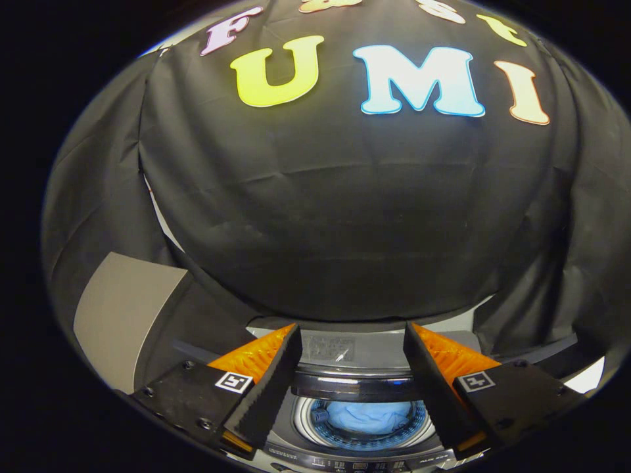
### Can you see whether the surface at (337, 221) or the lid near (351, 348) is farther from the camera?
The surface at (337, 221).

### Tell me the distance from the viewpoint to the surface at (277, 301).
Roughly 103.0 centimeters.

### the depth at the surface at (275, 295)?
Roughly 100.5 centimeters.

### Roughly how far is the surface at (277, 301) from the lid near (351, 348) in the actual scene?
Roughly 78.1 centimeters.

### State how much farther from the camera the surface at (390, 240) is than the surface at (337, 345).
Roughly 39.6 centimeters.

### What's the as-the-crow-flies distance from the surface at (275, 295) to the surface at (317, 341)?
Roughly 70.4 centimeters.

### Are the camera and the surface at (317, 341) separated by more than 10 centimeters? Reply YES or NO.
YES.

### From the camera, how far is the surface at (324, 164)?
Roughly 63.9 centimeters.

